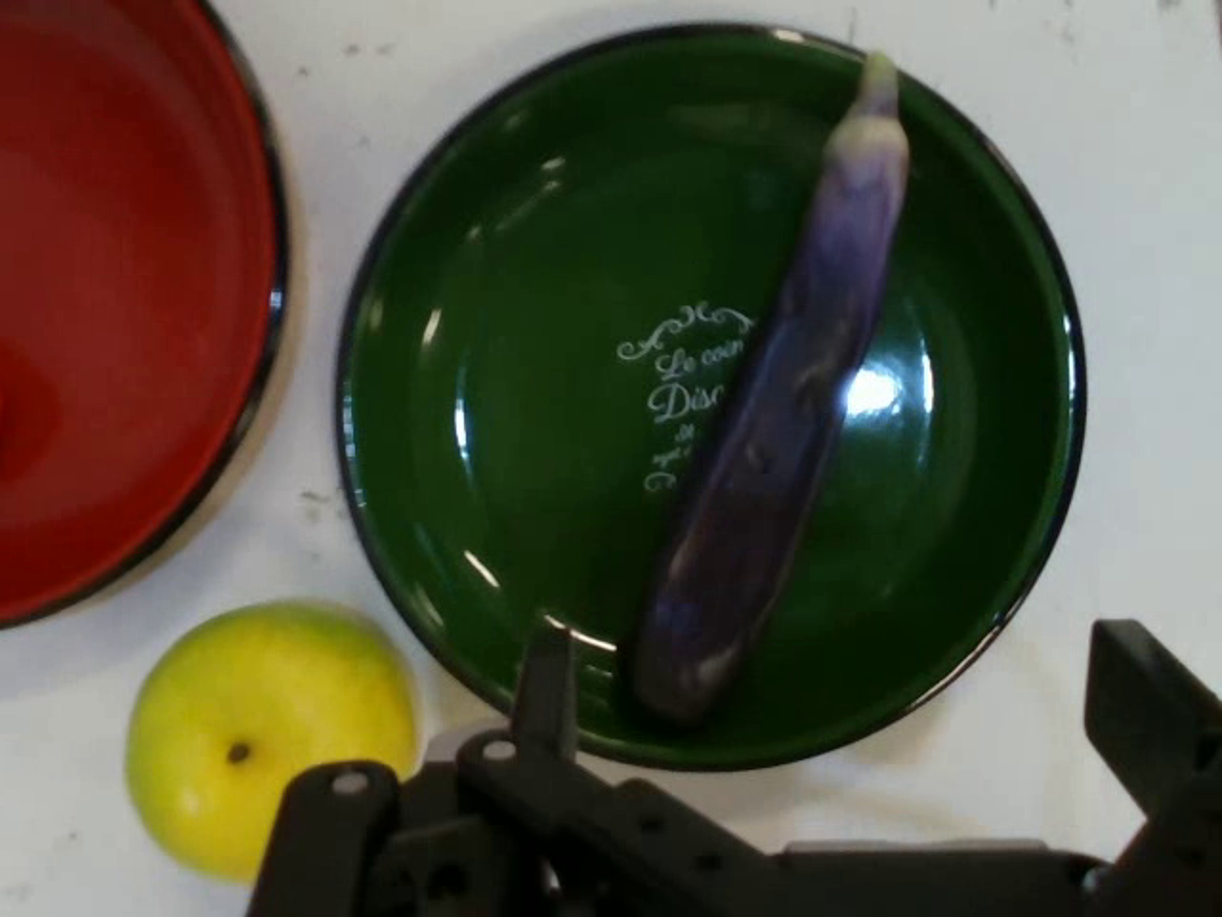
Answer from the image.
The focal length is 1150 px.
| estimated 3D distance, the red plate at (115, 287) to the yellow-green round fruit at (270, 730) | 16.8 cm |
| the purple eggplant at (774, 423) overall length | 19.7 cm |
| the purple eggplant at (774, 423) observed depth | 33.8 cm |
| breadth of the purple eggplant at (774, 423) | 3.3 cm |
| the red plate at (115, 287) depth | 39.6 cm |
